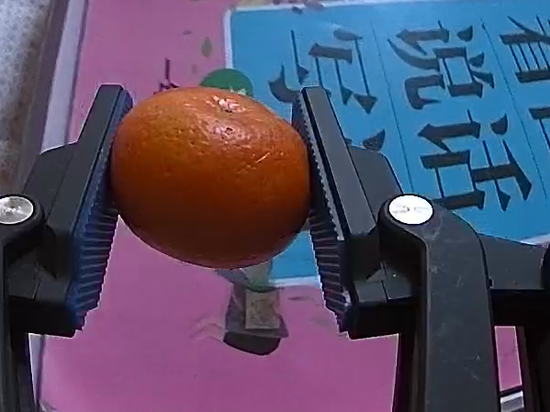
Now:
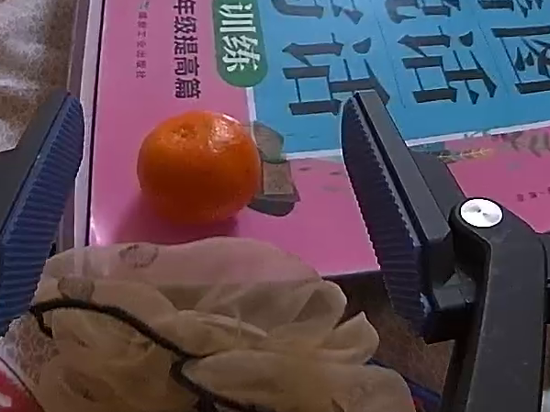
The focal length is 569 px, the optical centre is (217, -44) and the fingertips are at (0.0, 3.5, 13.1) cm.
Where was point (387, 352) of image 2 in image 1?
out of view
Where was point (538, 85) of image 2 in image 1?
out of view
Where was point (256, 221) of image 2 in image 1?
[233, 360]
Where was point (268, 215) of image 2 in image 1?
[249, 353]
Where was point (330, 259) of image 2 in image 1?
[315, 411]
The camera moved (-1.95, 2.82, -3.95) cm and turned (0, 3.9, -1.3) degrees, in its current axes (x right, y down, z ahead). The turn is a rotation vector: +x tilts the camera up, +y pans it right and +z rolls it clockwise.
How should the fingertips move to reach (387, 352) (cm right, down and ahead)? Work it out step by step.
Same point in image 1: out of view, so can't triangulate
Estimated depth ≈ 13.9 cm
Right of the camera ≈ 5.3 cm
Down from the camera ≈ 12.3 cm
From the fingertips = (right, down, depth) − fingertips = (5.3, 12.3, 13.9) − (0.0, 3.5, 13.1) = (5.3, 8.8, 0.8) cm
If I closed now, would that point be between the fingertips? no
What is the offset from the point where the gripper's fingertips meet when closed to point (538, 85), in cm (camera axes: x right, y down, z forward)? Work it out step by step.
Same point in image 1: out of view, so can't triangulate
Estimated depth ≈ 21.5 cm
Right of the camera ≈ 14.0 cm
Down from the camera ≈ 5.7 cm
From the fingertips = (right, down, depth) − fingertips = (14.0, 5.7, 21.5) − (0.0, 3.5, 13.1) = (14.0, 2.2, 8.4) cm
If I closed now, would that point be between the fingertips? no
